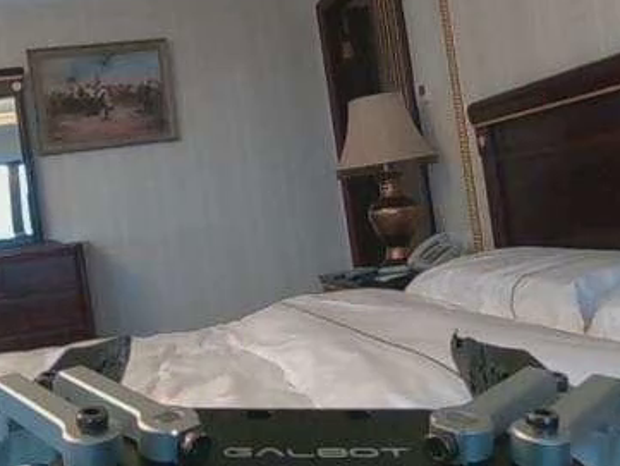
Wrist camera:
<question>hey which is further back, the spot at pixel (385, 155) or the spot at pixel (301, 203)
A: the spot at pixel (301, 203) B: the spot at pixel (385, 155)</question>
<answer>A</answer>
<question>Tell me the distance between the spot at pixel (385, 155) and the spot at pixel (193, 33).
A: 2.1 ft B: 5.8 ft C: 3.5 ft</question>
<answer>B</answer>
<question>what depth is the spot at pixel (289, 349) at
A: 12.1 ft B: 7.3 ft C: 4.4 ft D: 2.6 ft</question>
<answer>C</answer>
